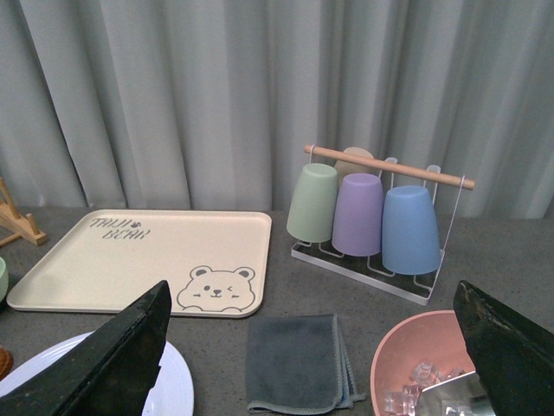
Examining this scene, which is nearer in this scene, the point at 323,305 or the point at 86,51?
the point at 323,305

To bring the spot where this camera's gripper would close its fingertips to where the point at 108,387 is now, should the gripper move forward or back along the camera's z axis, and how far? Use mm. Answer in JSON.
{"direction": "back", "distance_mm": 31}

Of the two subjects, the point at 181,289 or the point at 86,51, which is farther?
the point at 86,51

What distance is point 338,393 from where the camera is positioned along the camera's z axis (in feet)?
1.229

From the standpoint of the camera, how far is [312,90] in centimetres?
62.0

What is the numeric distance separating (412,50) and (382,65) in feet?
0.236

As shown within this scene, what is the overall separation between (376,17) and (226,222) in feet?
1.495

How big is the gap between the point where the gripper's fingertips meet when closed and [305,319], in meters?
0.381

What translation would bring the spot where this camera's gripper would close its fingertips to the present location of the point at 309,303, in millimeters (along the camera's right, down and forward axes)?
(39, 112, 406)

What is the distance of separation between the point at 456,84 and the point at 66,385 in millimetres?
717

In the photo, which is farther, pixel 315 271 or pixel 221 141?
pixel 221 141

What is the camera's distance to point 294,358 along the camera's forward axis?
0.418 meters

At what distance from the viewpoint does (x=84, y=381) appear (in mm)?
63

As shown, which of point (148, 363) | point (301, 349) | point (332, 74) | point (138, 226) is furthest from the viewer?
point (138, 226)

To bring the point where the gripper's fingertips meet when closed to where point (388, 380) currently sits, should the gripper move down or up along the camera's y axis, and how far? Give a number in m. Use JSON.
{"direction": "down", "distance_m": 0.145}

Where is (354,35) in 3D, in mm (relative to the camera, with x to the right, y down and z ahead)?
(135, -310, 602)

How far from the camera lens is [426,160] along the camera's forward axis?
668 mm

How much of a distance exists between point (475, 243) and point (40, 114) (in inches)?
33.58

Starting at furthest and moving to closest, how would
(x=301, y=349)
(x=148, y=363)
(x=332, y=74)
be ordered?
1. (x=332, y=74)
2. (x=301, y=349)
3. (x=148, y=363)

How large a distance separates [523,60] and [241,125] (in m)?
0.492

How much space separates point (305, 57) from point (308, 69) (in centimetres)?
2.0

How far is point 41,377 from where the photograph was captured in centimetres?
6.3

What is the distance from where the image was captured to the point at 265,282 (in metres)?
0.546

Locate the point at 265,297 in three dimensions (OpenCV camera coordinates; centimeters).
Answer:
(-1.8, 12.9, 51.8)

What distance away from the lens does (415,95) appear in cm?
63.1

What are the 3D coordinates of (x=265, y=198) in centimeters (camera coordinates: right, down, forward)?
(-2.6, -2.8, 74.0)

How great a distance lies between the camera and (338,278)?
1.815 ft
